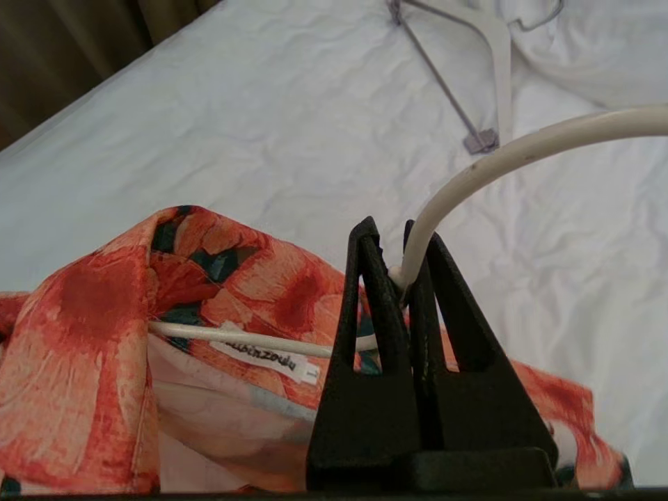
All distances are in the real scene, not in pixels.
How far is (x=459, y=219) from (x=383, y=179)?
0.131 meters

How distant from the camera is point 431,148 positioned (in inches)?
27.48

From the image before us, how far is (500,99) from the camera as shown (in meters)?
0.697

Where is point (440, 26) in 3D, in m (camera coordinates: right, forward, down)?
(0.195, 0.801, -0.409)

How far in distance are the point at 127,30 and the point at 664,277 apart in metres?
1.643

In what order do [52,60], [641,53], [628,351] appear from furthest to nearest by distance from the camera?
[52,60] → [641,53] → [628,351]

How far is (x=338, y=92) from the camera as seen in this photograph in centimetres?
76.1

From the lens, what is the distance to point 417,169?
68.1 cm

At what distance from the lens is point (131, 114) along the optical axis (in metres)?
0.749

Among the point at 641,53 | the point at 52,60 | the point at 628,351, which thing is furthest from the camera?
the point at 52,60

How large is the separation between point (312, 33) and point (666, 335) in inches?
29.18

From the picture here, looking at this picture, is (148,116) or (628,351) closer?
(628,351)

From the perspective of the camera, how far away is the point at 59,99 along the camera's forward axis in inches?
57.33

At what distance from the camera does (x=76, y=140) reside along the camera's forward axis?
709 mm

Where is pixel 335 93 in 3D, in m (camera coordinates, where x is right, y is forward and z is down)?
(0.002, 0.760, -0.266)

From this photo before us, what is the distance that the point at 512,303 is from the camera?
0.565 m

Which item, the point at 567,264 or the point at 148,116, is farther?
the point at 148,116

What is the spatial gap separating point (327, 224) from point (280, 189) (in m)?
0.093

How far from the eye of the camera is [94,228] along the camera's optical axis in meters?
0.632

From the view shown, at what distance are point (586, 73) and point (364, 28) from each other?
1.302 ft

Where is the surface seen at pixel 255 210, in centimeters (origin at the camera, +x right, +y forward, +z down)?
(-11.3, 65.9, -5.8)

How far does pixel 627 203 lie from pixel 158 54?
817mm
